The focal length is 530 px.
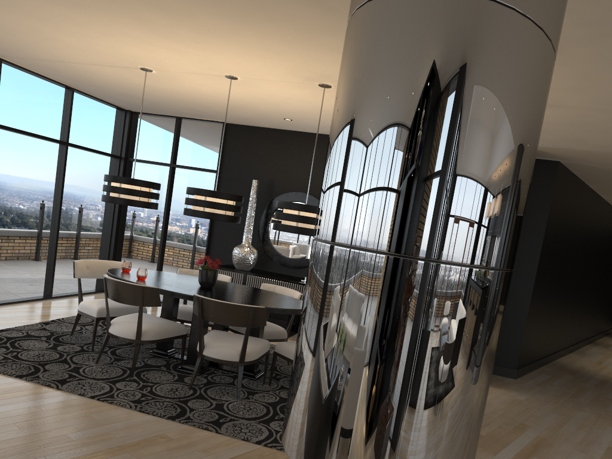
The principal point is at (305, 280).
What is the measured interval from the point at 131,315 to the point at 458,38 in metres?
4.23

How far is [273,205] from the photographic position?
7.34 metres

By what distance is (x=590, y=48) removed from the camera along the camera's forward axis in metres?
2.96

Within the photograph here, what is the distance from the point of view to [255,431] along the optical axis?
12.3 feet

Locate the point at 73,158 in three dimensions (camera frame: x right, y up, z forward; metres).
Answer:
(-3.07, 1.61, 6.97)

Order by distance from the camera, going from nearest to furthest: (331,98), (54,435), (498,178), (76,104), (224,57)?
(498,178)
(54,435)
(224,57)
(331,98)
(76,104)

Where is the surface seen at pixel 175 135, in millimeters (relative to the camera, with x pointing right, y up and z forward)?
(-1886, 2090, 7622)

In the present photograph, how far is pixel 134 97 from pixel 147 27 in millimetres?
3082

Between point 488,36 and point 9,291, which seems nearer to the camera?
point 488,36

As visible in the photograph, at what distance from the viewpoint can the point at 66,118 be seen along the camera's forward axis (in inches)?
264

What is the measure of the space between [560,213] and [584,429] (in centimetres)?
303

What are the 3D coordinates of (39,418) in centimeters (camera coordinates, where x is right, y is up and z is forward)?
(-174, -90, 344)

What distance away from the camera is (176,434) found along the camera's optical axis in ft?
11.6

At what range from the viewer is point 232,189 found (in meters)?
7.51

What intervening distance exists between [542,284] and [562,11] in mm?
6046

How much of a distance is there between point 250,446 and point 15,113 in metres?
4.86

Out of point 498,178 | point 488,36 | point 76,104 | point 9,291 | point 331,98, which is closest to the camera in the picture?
point 488,36

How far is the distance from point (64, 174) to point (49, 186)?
264 millimetres

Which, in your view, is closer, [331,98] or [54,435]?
[54,435]

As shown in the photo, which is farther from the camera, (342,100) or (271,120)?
(271,120)

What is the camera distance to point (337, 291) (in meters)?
1.30

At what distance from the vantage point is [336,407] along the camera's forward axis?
4.24ft

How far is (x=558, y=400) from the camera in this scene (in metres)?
5.95
